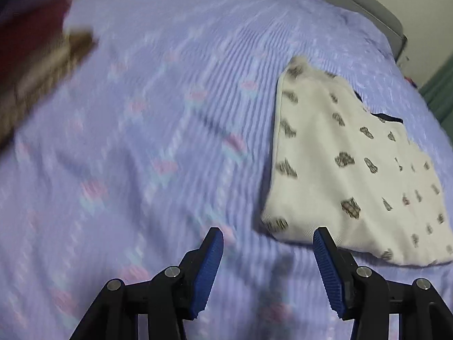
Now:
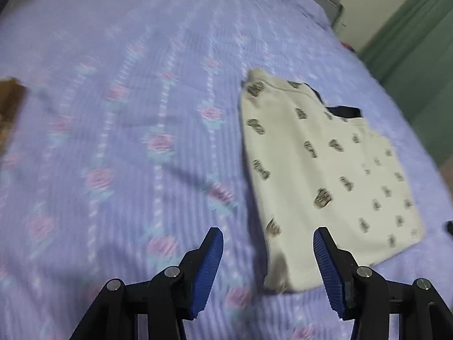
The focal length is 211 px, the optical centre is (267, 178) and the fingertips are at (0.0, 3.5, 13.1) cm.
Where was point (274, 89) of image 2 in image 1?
[313, 77]
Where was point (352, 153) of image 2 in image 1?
[384, 146]
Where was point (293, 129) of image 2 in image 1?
[324, 108]
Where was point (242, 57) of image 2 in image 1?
[291, 54]
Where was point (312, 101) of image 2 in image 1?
[348, 93]
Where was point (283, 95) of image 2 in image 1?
[320, 83]
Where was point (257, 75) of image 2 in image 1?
[299, 60]
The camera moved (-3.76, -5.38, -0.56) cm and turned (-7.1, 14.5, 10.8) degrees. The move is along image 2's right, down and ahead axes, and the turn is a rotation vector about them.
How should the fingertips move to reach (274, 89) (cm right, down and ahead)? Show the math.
Same point in image 1: (313, 77)
Lens distortion: too large to triangulate
Depth ≈ 24.0 cm
Right of the camera ≈ 0.8 cm
Down from the camera ≈ -10.8 cm
From the fingertips = (right, down, depth) − fingertips = (0.8, -10.8, 24.0) − (0.0, 3.5, 13.1) = (0.8, -14.3, 10.9) cm
Would closing now pinch that exact spot? no
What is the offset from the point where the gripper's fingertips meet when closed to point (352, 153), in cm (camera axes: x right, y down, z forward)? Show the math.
Same point in image 1: (384, 146)
Lens distortion: too large to triangulate
Depth ≈ 28.3 cm
Right of the camera ≈ 12.1 cm
Down from the camera ≈ -3.5 cm
From the fingertips = (right, down, depth) − fingertips = (12.1, -3.5, 28.3) − (0.0, 3.5, 13.1) = (12.1, -7.0, 15.2) cm
Would closing now pinch that exact spot? no
